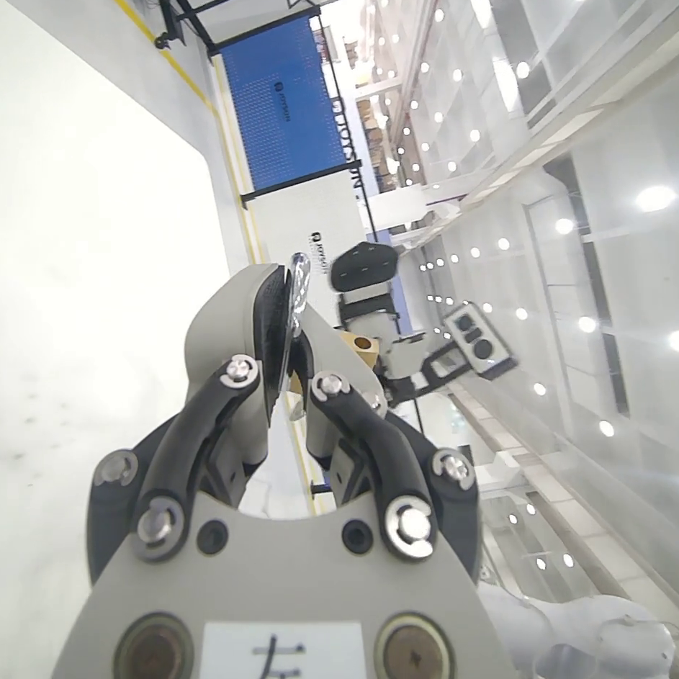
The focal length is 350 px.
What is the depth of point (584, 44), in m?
4.134
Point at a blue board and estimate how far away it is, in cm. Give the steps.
Position in the image: (282, 104)
Edges: (264, 31), (300, 177)
Size in pixels = sqrt((300 - 264)^2 + (177 - 31)^2) = 150 px
Actual size ≈ 129.2 cm
Depth = focal length * actual size / size in pixels = 350 * 129.2 / 150 = 301.5 cm
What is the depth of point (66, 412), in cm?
27.5
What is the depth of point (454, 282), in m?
8.352
